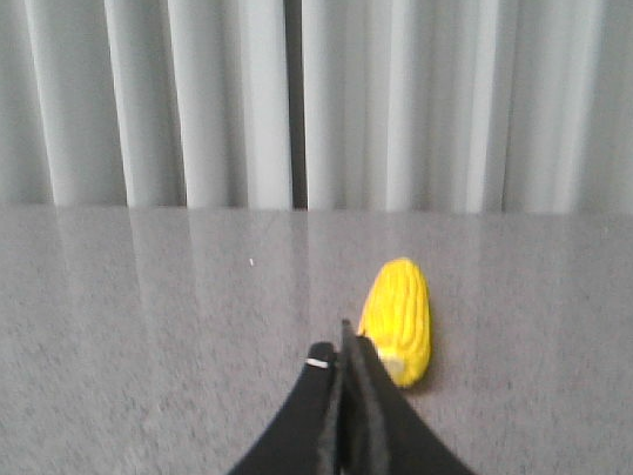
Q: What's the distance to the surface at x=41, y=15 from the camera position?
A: ~72.7 centimetres
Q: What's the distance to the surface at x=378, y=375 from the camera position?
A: ~9.6 centimetres
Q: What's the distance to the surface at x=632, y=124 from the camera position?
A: ~72.1 centimetres
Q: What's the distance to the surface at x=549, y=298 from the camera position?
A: ~52.0 centimetres
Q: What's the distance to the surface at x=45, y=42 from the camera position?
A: ~73.8 centimetres
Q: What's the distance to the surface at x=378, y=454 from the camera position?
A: ~7.4 centimetres
